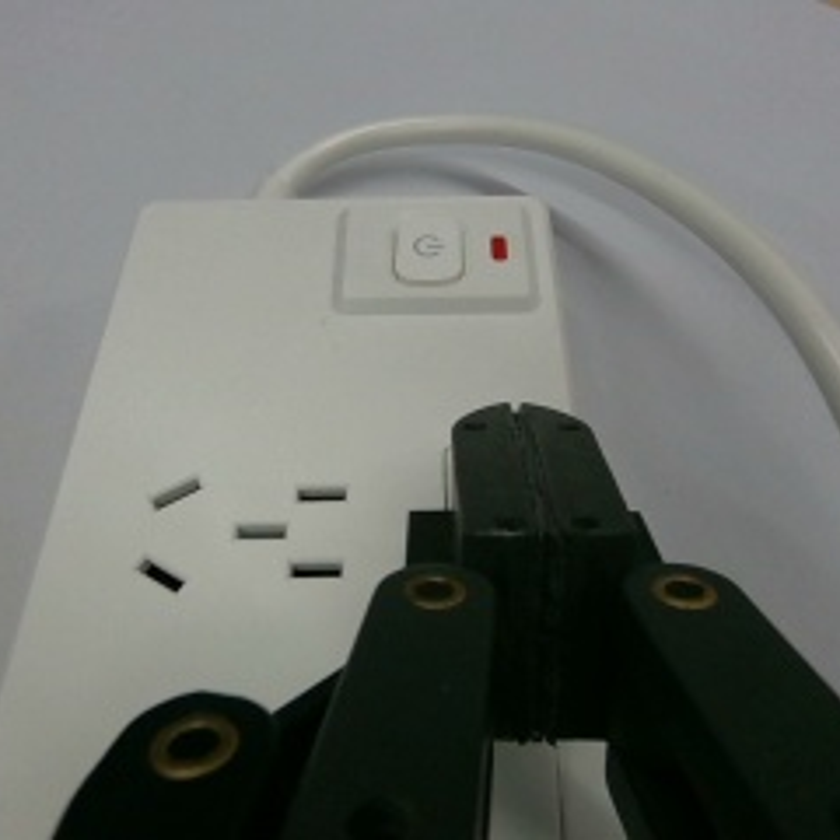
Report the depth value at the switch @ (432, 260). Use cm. The camera is 14.6 cm from the switch @ (432, 260).
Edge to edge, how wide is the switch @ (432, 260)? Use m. 0.013 m wide.
